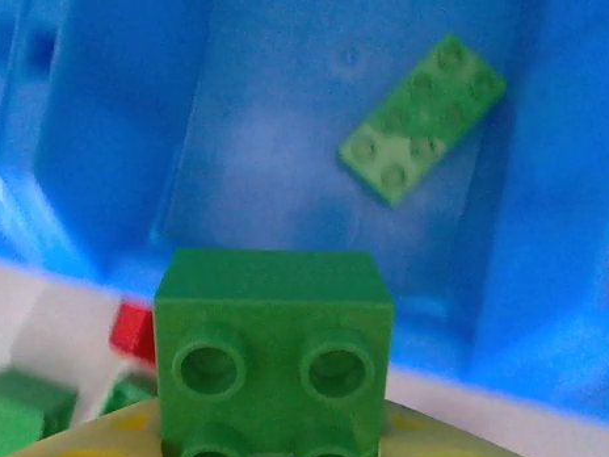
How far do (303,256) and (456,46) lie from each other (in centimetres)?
15.5

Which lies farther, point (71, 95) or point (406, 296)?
point (406, 296)

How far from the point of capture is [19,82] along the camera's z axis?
12.1 centimetres

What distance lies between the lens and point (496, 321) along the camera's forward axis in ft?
0.526

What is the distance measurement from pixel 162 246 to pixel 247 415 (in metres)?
0.159

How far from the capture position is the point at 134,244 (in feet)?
0.635

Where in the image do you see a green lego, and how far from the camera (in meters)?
(274, 361), 0.069 meters

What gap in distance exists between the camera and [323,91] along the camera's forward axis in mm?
226

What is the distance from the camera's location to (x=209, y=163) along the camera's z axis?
8.98 inches

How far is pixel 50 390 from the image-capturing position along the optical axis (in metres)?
0.226

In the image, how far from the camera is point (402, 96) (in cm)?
20.7

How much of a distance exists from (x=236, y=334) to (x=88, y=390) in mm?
202

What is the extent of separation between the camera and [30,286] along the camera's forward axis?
0.235 meters

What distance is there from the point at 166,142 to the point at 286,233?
64 mm

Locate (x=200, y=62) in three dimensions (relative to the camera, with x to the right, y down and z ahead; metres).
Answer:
(-0.046, -0.072, 0.224)

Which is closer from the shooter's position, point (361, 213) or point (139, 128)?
point (139, 128)

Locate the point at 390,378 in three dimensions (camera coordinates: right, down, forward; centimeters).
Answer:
(3.8, 6.7, 23.0)

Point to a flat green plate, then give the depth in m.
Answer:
(423, 120), 0.206 m

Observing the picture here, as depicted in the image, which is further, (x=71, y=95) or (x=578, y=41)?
(x=578, y=41)
